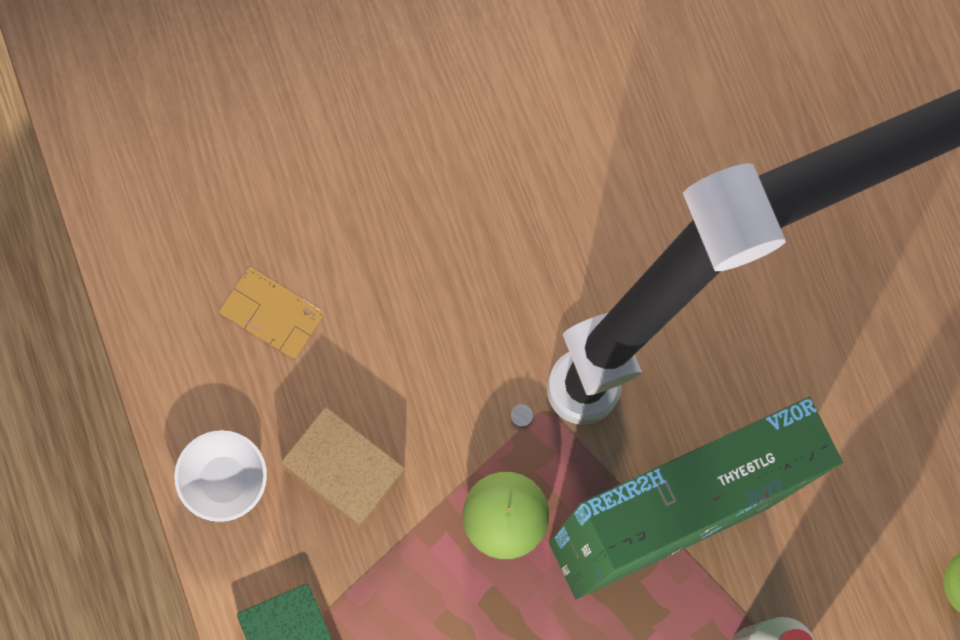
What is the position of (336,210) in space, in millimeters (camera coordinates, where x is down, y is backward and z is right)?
(-106, -1842, -139)

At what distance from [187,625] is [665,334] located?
3.319 feet

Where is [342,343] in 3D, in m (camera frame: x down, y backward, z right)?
(0.022, -1.814, -0.131)

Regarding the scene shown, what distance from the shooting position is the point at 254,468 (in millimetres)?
1772

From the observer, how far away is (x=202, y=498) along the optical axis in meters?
1.769

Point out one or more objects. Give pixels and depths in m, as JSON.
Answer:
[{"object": "card", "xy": [271, 312], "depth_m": 1.816}, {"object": "box", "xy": [693, 497], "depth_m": 1.485}]

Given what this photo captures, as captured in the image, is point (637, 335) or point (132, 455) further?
point (132, 455)

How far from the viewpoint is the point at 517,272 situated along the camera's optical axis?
1.837 m

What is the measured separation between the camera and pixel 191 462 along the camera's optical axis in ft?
5.803

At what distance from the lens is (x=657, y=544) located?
1.475m

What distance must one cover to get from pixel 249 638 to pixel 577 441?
0.356m

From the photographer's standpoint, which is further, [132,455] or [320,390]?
[132,455]

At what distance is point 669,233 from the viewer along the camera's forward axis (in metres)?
1.853

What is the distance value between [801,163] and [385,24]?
0.679 m

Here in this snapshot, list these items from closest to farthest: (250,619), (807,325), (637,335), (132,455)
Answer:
1. (637,335)
2. (250,619)
3. (807,325)
4. (132,455)

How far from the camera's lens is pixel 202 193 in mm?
1839

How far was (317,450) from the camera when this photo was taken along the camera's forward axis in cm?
174.5

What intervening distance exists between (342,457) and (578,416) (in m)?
0.223
